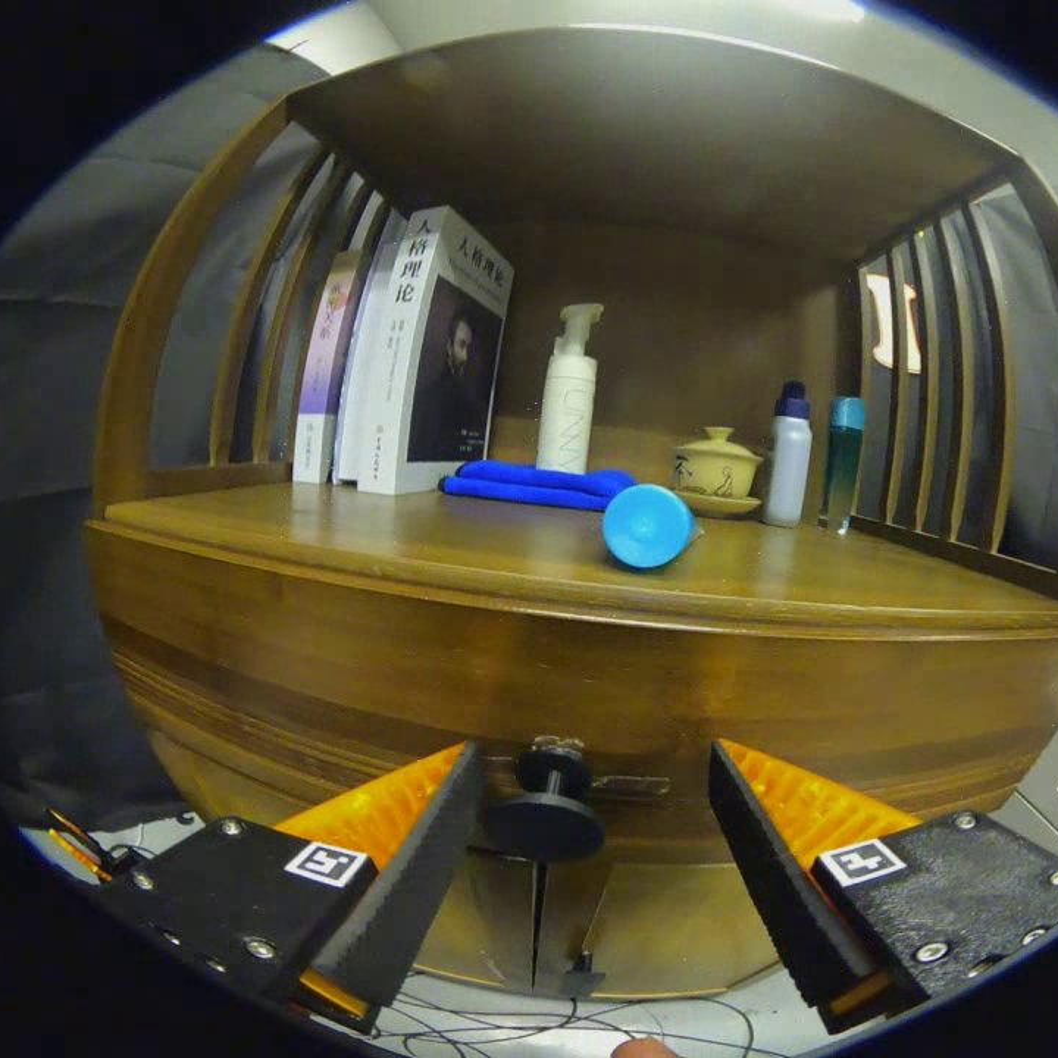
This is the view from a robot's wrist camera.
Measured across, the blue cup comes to 33 millimetres.
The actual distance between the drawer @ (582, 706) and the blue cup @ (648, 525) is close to 75 millimetres.
